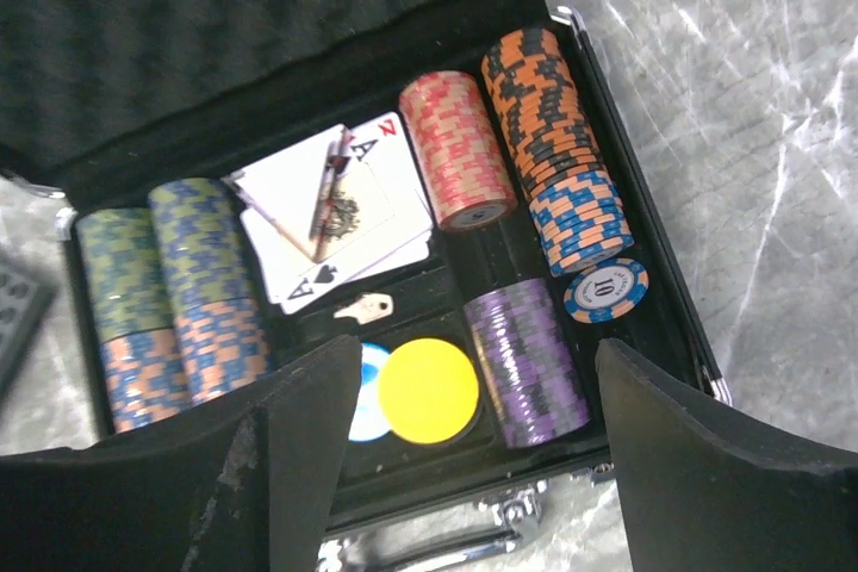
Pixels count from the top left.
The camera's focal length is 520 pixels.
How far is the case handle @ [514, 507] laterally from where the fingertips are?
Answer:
1.3 centimetres right
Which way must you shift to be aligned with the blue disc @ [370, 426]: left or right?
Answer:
left
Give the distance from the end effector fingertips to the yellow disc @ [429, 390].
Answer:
10.8 centimetres
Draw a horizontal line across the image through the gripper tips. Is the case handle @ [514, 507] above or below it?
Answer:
below
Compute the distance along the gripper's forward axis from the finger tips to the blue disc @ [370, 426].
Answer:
3.0 centimetres
